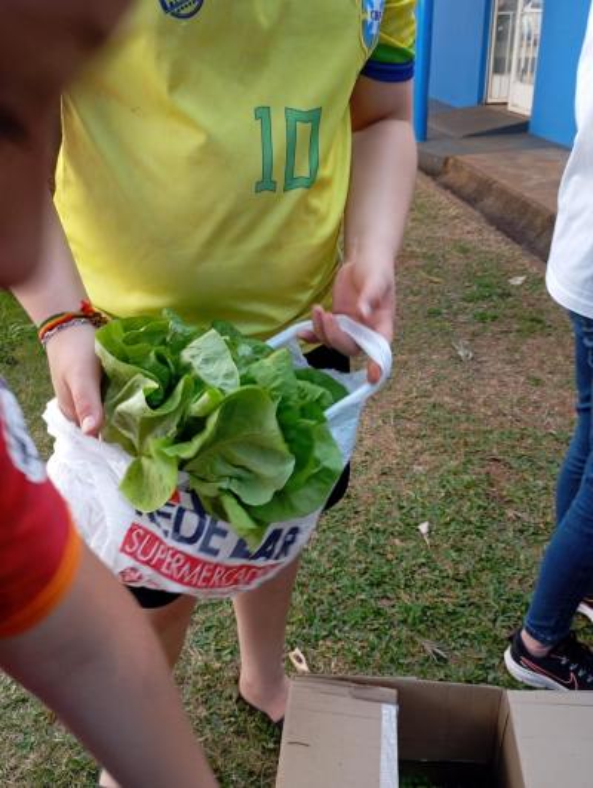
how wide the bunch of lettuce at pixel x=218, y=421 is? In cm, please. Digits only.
26.0
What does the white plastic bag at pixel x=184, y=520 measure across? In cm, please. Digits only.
33.8
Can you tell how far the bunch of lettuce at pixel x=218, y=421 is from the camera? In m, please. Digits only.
1.142
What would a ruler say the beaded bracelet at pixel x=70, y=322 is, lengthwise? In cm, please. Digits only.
6.3
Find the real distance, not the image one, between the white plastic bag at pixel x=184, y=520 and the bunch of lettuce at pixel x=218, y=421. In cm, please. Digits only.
10.5
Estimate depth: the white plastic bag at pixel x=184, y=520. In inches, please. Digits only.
46.0
